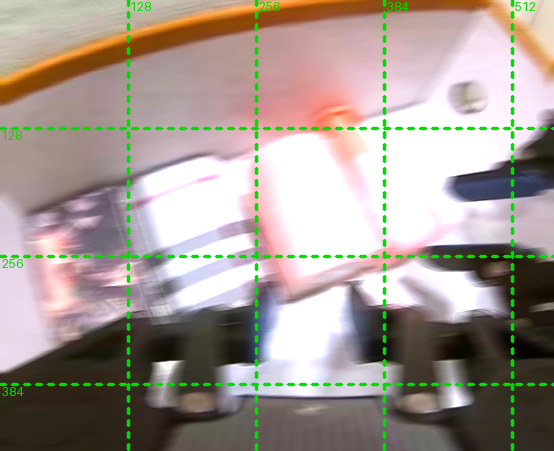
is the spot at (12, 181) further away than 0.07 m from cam yes
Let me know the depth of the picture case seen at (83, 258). 0.17 m
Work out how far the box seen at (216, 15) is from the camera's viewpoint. 0.13 m
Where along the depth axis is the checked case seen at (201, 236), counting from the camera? 0.19 m
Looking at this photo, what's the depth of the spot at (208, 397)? 0.07 m
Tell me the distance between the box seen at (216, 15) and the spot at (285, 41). 0.04 m
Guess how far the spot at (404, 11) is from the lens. 0.16 m
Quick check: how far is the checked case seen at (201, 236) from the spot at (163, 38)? 0.10 m
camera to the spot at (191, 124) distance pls 0.18 m
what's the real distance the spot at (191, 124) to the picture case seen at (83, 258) 0.09 m
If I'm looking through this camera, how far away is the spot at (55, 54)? 0.13 m
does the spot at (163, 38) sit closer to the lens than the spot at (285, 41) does yes
